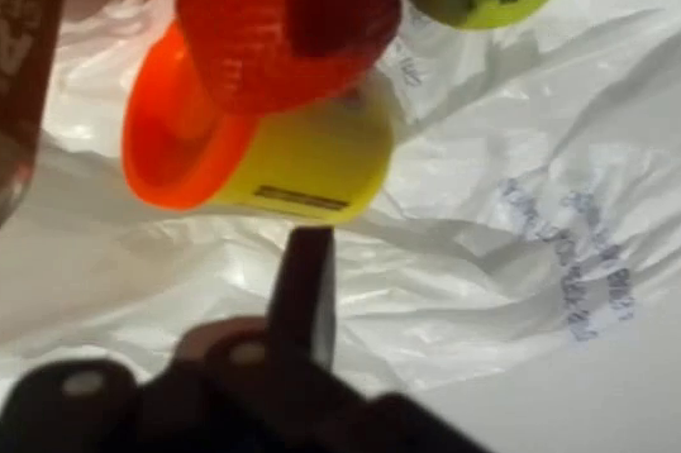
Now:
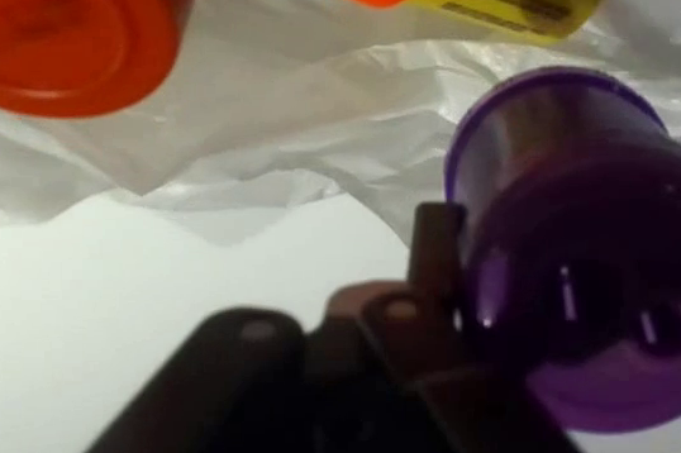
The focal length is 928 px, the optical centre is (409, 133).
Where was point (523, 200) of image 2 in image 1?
out of view
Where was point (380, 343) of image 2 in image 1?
on the gripper
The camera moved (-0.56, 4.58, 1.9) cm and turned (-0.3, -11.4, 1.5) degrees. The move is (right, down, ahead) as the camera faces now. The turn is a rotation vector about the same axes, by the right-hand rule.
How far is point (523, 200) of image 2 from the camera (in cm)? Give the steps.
In image 1: out of view, so can't triangulate
Estimated depth: about 13.4 cm
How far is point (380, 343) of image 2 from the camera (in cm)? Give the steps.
In image 1: it moves with the camera, so can't triangulate
Estimated depth: about 11.8 cm
